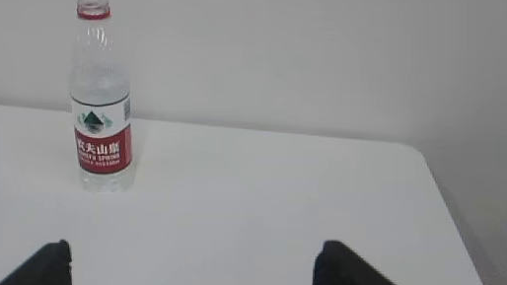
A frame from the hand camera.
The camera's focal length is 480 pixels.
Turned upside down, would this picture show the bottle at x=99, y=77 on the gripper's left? no
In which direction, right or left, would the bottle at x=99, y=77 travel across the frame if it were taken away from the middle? left
